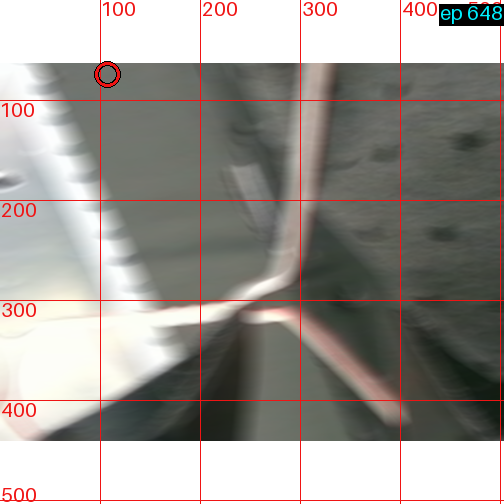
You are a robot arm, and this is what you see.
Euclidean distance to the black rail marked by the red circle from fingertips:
11.3cm
